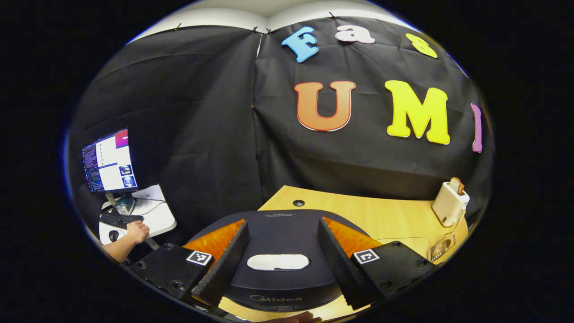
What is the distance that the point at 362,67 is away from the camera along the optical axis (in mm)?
416

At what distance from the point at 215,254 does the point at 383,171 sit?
633 mm

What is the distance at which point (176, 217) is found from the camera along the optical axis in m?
0.657

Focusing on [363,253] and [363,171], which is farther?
[363,171]

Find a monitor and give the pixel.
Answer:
(107, 160)

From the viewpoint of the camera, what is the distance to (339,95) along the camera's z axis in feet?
1.726

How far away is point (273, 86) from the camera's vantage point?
66.7 cm

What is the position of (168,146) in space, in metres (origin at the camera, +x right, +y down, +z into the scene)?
(-0.634, -0.100, 0.567)

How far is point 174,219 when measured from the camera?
14.60 inches

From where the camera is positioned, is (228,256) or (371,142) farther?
(371,142)

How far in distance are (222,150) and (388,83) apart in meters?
0.880

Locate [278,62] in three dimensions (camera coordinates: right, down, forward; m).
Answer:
(-0.046, -0.657, 0.622)

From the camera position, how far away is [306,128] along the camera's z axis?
63.6 centimetres

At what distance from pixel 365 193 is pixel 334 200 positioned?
0.167 meters

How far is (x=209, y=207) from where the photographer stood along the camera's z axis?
2.486ft

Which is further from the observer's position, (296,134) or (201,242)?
(296,134)

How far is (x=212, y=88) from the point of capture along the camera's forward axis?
23.45 inches

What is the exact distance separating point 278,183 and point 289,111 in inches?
17.54
